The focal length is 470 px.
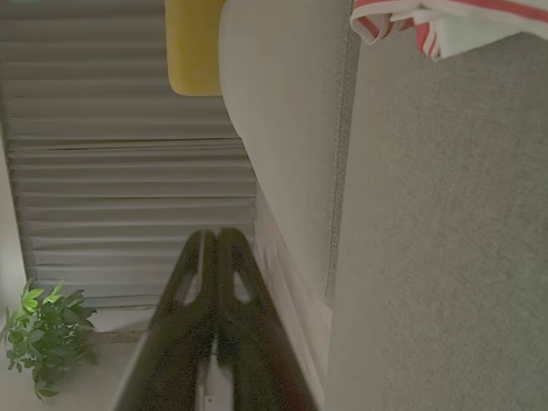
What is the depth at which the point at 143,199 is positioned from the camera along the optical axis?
3681mm

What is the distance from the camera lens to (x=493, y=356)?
7.91 inches

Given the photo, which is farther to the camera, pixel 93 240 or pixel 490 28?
pixel 93 240

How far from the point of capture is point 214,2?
8.247ft

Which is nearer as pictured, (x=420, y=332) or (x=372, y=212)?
(x=420, y=332)

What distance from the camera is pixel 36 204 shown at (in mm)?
3573

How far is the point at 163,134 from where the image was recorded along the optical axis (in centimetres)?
354.8

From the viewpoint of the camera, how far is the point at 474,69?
8.43 inches

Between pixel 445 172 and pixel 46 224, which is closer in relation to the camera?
pixel 445 172

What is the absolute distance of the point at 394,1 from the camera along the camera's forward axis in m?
0.184

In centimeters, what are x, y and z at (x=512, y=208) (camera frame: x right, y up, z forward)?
(8.9, -0.1, 19.1)

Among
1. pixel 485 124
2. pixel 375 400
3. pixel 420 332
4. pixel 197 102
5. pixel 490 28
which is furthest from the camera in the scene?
pixel 197 102

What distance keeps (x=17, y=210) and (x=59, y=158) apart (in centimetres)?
56.9

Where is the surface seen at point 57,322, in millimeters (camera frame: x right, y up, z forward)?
(-1527, -828, 3184)

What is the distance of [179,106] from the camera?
3497 millimetres

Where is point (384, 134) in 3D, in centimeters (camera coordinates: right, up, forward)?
(6.8, 4.4, 31.0)

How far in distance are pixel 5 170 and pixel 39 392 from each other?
165.0 cm

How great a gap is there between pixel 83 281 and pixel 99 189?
83.3 centimetres

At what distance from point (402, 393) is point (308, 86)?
0.424m

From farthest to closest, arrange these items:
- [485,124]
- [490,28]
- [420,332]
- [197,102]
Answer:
[197,102], [420,332], [485,124], [490,28]

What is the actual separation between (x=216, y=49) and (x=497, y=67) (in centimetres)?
258.6

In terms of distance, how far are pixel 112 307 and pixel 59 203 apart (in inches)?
39.82

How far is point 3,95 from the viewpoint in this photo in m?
3.286
